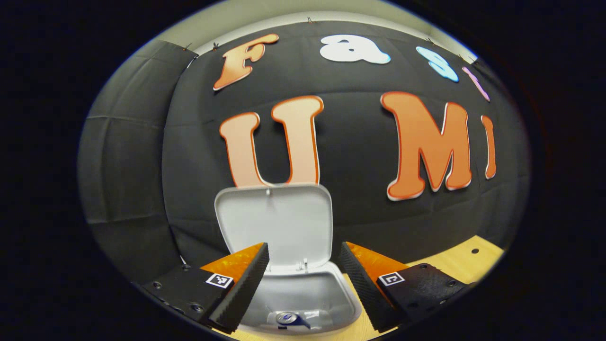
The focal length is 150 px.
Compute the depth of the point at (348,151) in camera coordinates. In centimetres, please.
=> 33.4 cm
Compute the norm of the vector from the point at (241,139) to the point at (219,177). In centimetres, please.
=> 17.2 cm
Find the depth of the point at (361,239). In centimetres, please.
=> 36.6 cm
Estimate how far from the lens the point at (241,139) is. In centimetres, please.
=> 41.2 cm
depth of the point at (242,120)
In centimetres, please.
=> 40.8 cm
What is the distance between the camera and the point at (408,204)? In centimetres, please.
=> 32.4 cm
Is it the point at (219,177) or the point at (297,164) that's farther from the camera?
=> the point at (219,177)
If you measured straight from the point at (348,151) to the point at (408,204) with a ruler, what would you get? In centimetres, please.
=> 23.5 cm
